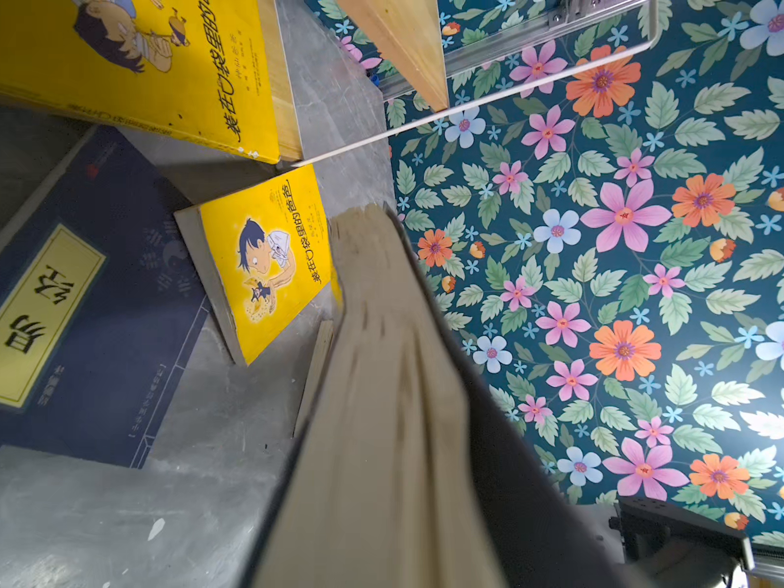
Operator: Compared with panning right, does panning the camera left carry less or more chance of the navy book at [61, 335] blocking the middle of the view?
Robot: More.
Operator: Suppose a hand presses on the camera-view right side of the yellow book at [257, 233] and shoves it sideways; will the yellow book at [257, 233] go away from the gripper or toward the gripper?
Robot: Away from the gripper.
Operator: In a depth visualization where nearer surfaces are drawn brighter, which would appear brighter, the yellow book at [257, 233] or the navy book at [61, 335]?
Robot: The navy book.
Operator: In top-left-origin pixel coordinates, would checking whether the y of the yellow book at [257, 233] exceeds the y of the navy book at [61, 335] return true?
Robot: No.
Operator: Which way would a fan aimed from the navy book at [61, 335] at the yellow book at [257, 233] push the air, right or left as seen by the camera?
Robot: Right.
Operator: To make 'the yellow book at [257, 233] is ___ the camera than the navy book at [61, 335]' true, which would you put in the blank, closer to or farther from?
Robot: Farther from.
